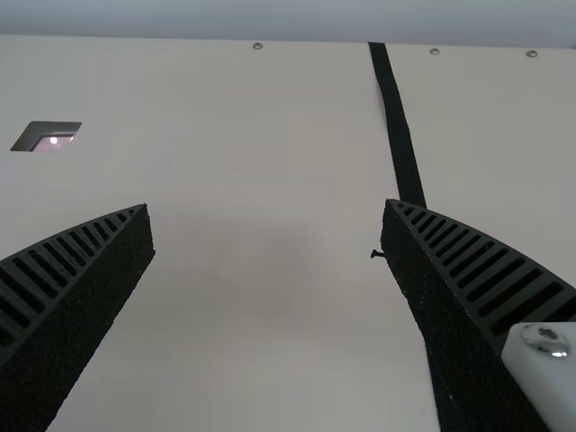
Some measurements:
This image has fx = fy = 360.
1. what is distance between the spot at pixel (363,85) and the spot at pixel (8,115)
[A] 44 centimeters
[B] 21 centimeters
[C] 10 centimeters
[D] 94 centimeters
[A]
2. Depth estimate for the spot at pixel (121,313), please.
[A] 41 centimeters
[B] 28 centimeters
[B]
3. What's the depth to the spot at pixel (8,115)?
[A] 29 centimeters
[B] 42 centimeters
[B]
